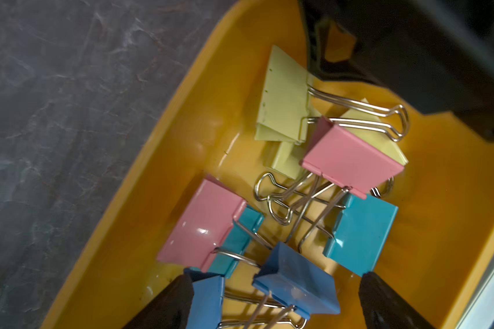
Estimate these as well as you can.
In the wrist camera image, what side-to-side and up-down translation aligns the tool tip with the pink clip seen at (341, 158)? No need to be exact.
Needs 39 millimetres right and 41 millimetres up to point at the pink clip seen at (341, 158).
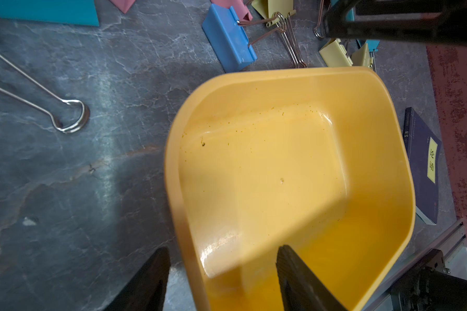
In the wrist camera image, what side-to-side and up-down translation aligns the tool tip with the blue clip seen at (226, 35)? No need to be exact.
Needs 2 millimetres right and 106 millimetres up to point at the blue clip seen at (226, 35).
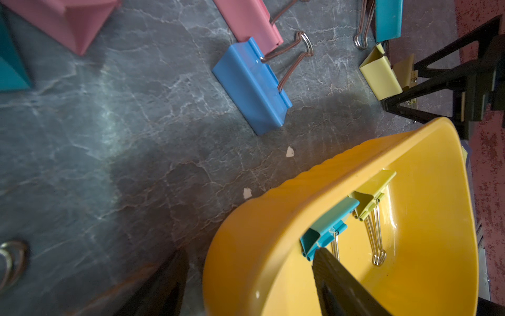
In the wrist camera image, what side-to-side and up-down translation aligns the tool tip with the pink clip seen at (71, 20)? No need to be exact.
Needs 68 millimetres left and 101 millimetres up to point at the pink clip seen at (71, 20).
